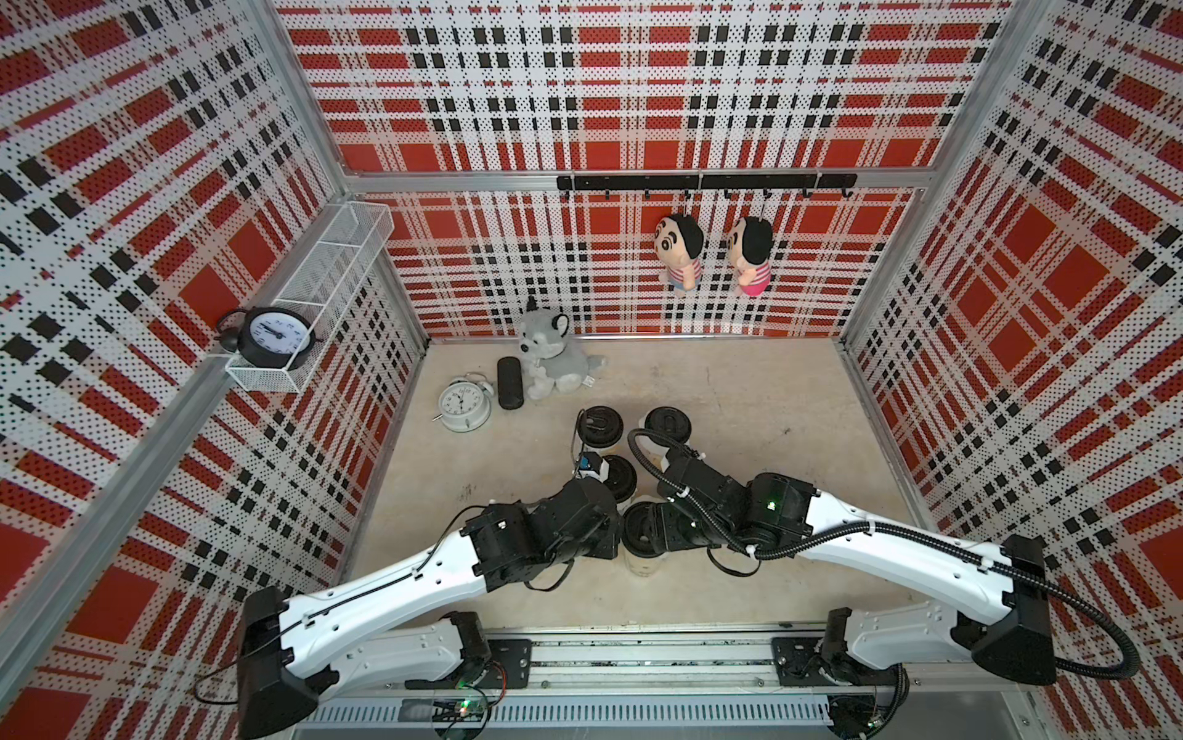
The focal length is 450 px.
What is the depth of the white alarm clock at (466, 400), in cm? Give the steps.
Real span ≈ 12.5 cm
Edge pixels: (441, 392), (490, 409)
Span in the image = √((490 − 441)² + (409 − 392)²) = 52 px
Distance from the camera = focal length × real span ÷ span in the image = 450 × 12.5 ÷ 52 = 108.2 cm
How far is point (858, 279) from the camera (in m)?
1.14
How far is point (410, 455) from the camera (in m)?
1.02
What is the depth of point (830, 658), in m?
0.66
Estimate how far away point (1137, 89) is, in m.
0.58
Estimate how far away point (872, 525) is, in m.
0.45
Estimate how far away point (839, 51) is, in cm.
76.5
